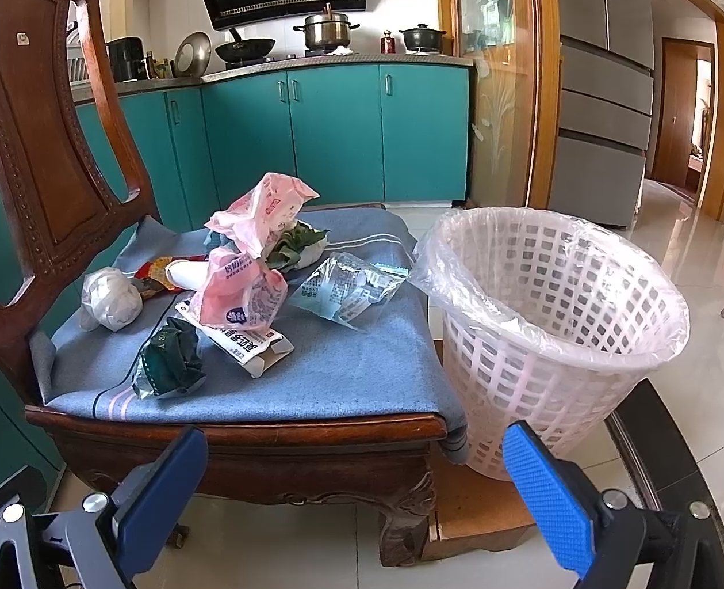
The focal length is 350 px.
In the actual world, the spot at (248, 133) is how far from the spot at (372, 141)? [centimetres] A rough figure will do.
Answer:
60
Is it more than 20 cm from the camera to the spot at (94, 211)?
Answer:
yes
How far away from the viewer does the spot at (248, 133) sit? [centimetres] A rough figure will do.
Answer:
151
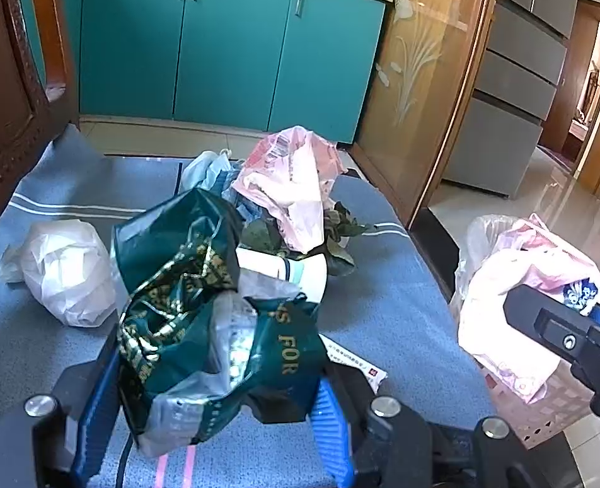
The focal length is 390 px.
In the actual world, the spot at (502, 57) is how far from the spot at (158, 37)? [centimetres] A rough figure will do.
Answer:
155
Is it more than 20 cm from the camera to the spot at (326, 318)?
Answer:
yes
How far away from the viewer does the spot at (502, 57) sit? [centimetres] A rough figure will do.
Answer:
150
